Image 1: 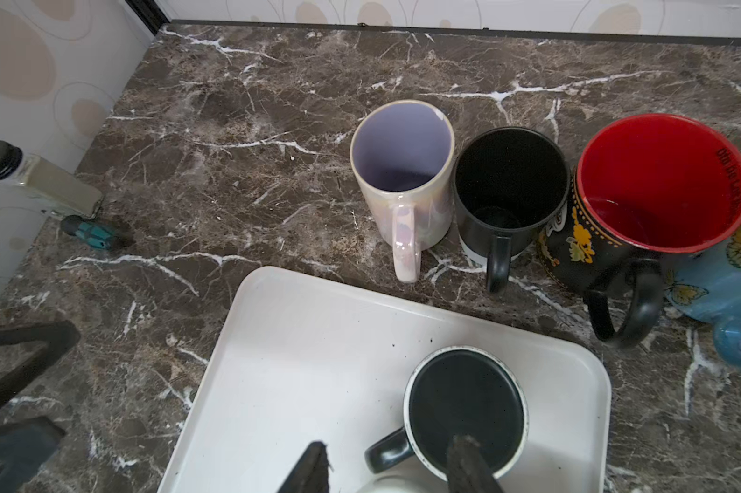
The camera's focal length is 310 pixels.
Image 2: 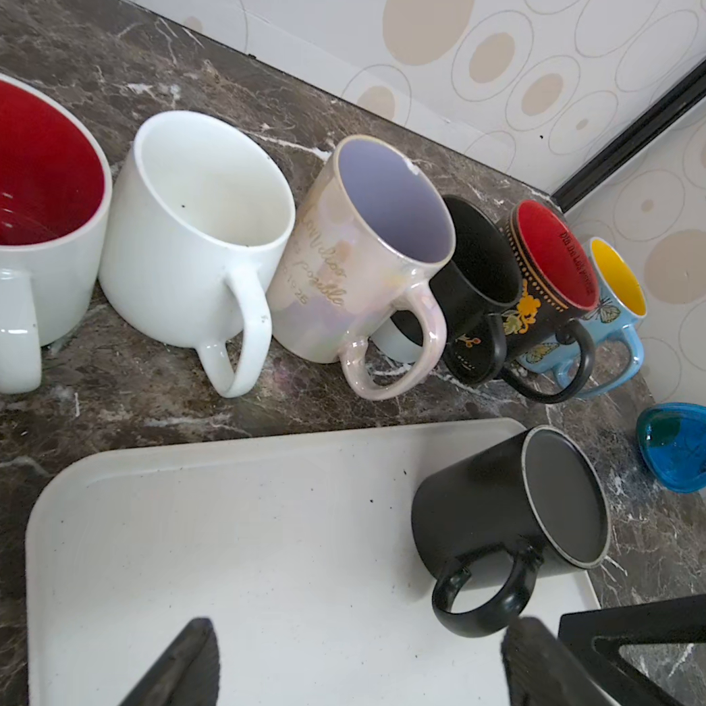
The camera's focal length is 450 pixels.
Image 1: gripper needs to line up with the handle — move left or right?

Right

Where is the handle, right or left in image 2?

Left

